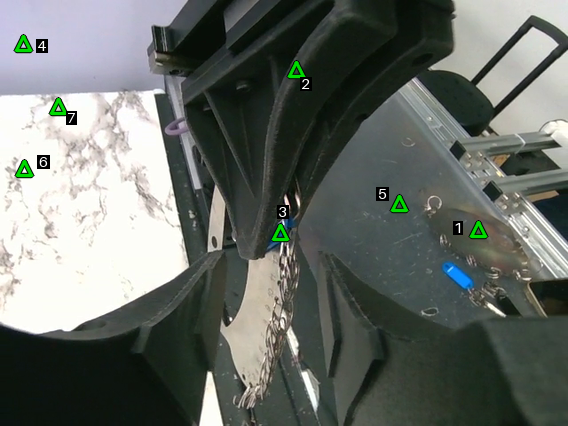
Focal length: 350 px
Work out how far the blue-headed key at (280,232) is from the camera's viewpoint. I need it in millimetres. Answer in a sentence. It's 160 millimeters away.
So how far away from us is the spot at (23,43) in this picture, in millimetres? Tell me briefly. Depth: 542 millimeters.
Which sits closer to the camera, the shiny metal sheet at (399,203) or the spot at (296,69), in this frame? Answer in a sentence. The spot at (296,69) is closer to the camera.
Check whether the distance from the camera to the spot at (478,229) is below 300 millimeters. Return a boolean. false
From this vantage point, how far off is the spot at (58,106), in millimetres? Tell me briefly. Somewhere near 571 millimeters.
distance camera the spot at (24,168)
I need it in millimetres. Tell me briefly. Looks like 484 millimeters.
